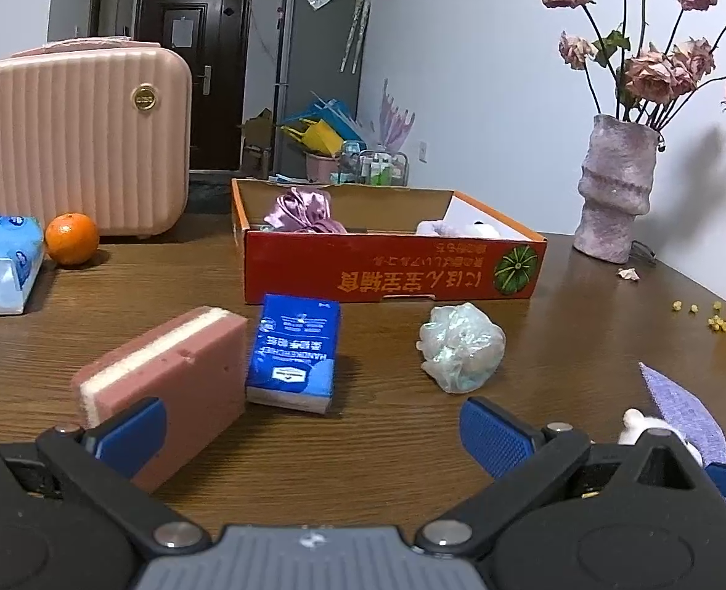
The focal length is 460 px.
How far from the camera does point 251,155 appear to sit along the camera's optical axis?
429.1cm

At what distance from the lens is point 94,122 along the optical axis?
0.43 metres

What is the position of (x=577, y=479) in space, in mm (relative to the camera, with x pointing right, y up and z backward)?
(48, -40, -89)

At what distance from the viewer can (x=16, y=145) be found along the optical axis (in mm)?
409

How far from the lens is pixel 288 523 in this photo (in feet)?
0.68

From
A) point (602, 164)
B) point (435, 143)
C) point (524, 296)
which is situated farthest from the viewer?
point (435, 143)

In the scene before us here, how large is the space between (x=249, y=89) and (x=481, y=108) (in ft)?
11.58

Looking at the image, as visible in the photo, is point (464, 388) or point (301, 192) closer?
point (464, 388)

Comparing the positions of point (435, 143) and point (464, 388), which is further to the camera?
point (435, 143)

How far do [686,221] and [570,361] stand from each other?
610 mm

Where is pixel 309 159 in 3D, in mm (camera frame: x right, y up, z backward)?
(-331, 857, -2818)

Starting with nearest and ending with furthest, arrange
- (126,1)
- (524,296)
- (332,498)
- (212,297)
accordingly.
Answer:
(332,498) → (212,297) → (524,296) → (126,1)

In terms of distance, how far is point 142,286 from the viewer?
41.7 cm

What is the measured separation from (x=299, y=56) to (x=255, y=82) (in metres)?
1.81

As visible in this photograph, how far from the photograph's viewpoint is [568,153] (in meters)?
1.12

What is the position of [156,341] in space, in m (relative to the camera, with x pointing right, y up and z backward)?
(-0.103, -0.024, -0.215)

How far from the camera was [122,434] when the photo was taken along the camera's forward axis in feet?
0.34

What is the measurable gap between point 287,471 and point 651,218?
3.041ft

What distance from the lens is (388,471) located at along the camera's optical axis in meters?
0.25

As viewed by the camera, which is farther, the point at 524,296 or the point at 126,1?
the point at 126,1

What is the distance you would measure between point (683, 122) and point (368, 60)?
2.42 m

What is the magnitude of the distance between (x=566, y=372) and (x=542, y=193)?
1.00 metres

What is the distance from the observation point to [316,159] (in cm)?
271.8
